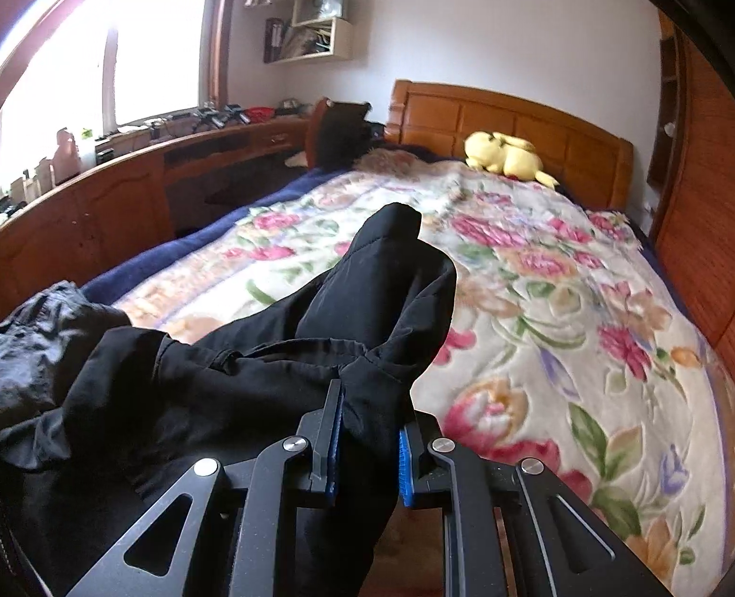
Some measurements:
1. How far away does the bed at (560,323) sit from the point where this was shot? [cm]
about 31.2cm
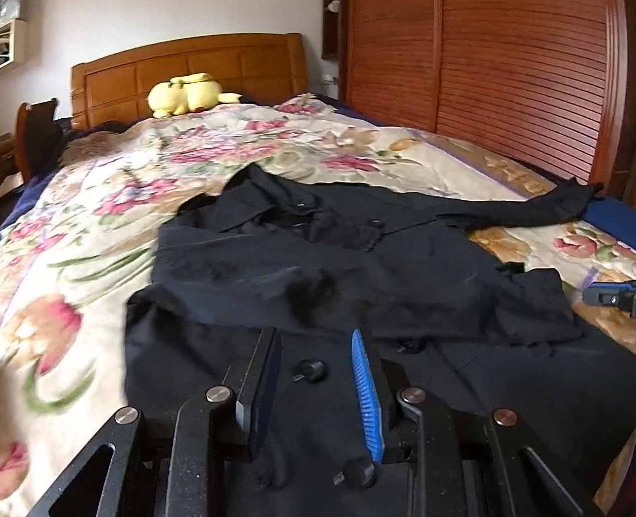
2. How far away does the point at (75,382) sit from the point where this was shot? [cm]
about 20.3cm
